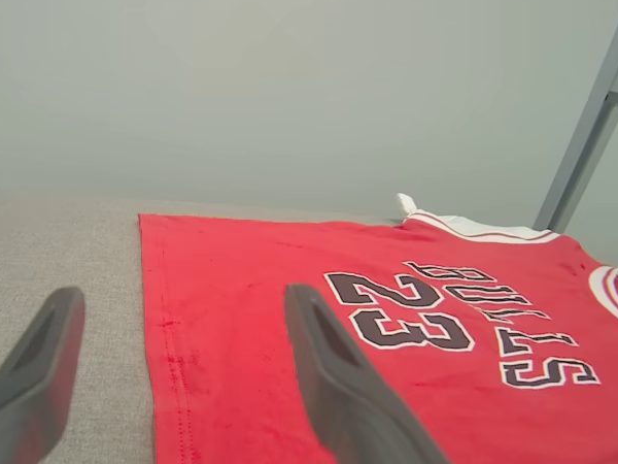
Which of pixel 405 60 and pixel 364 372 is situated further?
pixel 405 60

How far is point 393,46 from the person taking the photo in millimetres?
808

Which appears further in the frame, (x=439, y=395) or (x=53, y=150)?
(x=53, y=150)

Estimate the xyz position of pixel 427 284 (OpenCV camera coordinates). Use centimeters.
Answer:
(8.9, 4.1, 41.7)

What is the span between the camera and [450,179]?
0.921 meters

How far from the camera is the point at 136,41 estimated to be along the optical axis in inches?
28.76

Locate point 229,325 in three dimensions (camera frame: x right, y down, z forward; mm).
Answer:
(-50, 60, 320)

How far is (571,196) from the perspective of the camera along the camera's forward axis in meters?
0.975

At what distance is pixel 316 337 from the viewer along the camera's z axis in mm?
90

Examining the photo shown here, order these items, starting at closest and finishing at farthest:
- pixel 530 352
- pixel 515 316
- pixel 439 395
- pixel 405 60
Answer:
pixel 439 395 → pixel 530 352 → pixel 515 316 → pixel 405 60

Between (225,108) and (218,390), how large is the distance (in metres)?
0.607

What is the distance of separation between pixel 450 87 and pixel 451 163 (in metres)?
0.124

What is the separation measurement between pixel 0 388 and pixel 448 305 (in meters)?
0.360

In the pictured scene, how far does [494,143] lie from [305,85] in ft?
1.074

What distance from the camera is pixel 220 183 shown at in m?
0.851

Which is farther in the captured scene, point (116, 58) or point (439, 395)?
point (116, 58)

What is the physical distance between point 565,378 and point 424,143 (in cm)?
58.6

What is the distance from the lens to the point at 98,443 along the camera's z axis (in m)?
0.226

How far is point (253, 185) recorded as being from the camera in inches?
33.98

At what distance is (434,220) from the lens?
0.548 meters

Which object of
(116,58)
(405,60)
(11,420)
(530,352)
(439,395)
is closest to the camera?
(11,420)

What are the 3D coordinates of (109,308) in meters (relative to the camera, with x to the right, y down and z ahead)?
(-0.131, 0.051, 0.317)

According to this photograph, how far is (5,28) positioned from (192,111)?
0.998 feet
